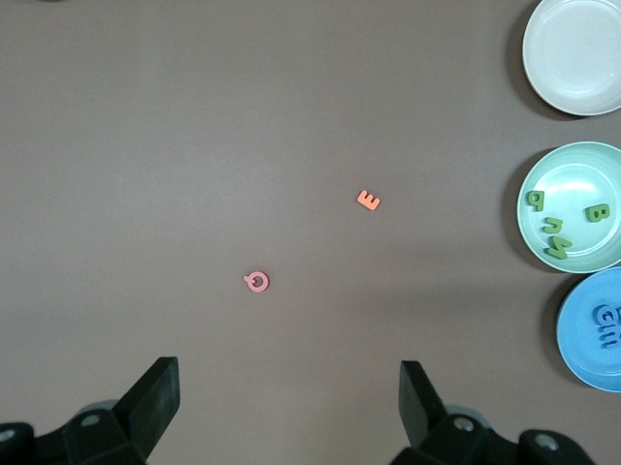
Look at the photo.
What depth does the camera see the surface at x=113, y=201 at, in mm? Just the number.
601
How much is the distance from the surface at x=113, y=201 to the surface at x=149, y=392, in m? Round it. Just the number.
0.56
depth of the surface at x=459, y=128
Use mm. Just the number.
580
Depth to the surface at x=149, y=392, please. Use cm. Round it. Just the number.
12
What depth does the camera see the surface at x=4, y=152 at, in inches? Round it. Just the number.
24
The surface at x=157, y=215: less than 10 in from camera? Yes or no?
No.
